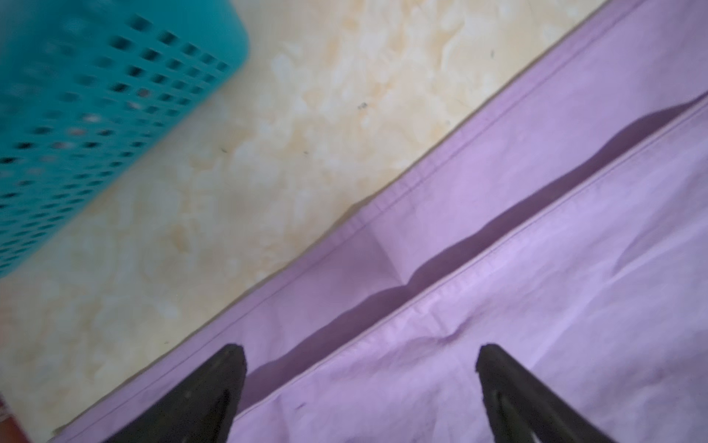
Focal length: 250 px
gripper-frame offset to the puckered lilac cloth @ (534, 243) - right by 9.9 cm; up by 1.4 cm; forward by 5.5 cm
